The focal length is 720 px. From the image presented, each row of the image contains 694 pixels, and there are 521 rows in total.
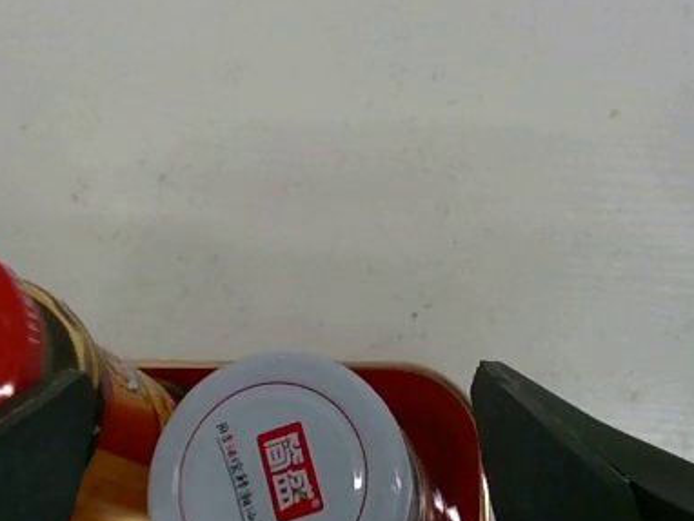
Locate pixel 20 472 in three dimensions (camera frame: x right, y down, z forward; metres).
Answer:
(-0.051, 0.033, 0.108)

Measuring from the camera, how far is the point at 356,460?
0.155 metres

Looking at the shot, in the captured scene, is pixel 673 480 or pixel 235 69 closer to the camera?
pixel 673 480

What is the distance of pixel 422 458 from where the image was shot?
0.797ft

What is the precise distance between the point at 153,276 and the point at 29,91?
0.142 meters

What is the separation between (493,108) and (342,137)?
6.4 cm

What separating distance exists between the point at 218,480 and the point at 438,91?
0.209 metres

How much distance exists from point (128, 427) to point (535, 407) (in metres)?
0.112

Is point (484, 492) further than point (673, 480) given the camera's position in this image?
Yes

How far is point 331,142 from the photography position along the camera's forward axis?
31.3 cm

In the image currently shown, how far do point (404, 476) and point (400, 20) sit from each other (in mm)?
240

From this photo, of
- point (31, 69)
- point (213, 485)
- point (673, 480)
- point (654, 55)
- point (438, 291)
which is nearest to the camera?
point (673, 480)

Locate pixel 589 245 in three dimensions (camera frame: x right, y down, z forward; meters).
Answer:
(0.089, -0.005, 0.270)

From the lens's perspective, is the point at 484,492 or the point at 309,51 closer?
the point at 484,492

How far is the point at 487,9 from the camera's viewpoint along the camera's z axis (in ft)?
1.074

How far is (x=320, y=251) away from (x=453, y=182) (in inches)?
2.37

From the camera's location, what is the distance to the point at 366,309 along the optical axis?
10.87 inches

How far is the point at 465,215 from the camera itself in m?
0.285

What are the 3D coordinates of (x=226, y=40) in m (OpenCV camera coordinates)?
(-0.060, -0.108, 0.352)

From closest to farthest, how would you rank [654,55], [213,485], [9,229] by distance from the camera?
[213,485] → [654,55] → [9,229]

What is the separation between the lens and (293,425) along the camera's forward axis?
0.160 meters

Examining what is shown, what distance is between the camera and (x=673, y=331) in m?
0.251

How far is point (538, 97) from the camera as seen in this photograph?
0.991 feet
